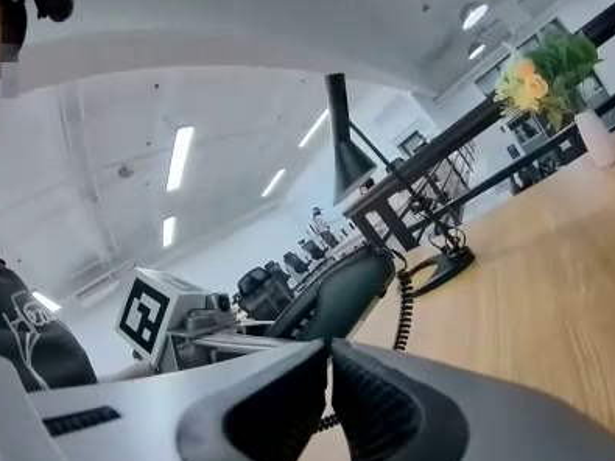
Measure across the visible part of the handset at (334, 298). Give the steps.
Actual size ≈ 5.2 cm
Edge pixels: (314, 278), (359, 323)
Size in the image = sqrt((359 - 314)^2 + (323 - 278)^2) = 64 px
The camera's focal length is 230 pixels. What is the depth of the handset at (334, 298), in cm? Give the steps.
Distance = focal length * actual size / size in the image = 230 * 5.2 / 64 = 18.7 cm
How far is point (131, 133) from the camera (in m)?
2.379
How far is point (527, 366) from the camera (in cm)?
18.8
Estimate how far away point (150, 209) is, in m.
3.743
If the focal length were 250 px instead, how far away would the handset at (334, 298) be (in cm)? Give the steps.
Distance = focal length * actual size / size in the image = 250 * 5.2 / 64 = 20.3 cm
